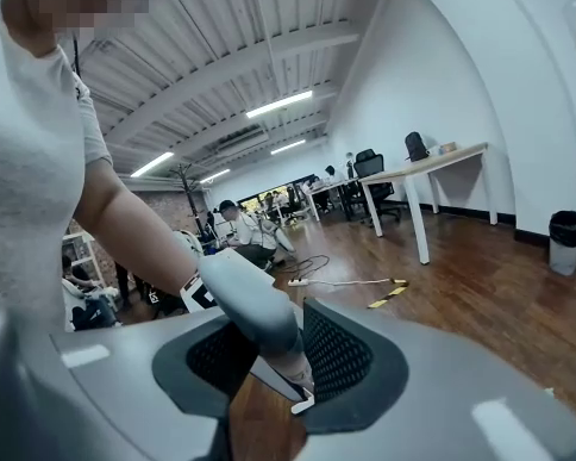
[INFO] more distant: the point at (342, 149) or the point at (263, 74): the point at (342, 149)
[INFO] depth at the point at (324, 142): 4.6 m
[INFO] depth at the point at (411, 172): 1.1 m
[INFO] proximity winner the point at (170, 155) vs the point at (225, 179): the point at (170, 155)
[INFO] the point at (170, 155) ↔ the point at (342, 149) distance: 4.3 m
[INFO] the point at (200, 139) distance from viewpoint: 3.7 m
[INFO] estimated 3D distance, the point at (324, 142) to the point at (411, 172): 4.1 m
